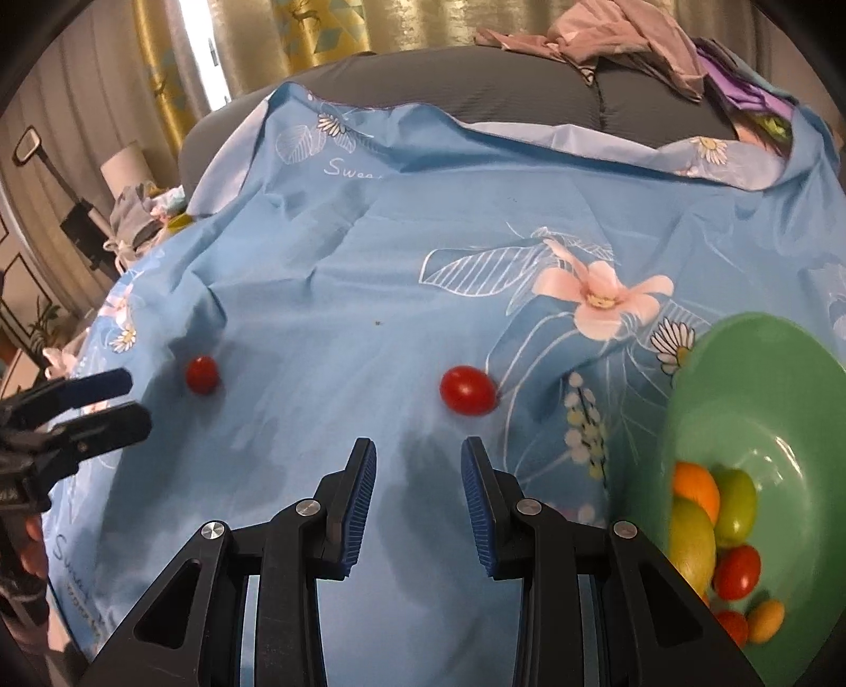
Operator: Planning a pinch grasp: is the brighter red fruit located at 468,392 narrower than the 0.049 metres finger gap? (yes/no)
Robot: Yes.
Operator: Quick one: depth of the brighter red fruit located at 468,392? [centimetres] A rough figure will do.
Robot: ~16 centimetres.
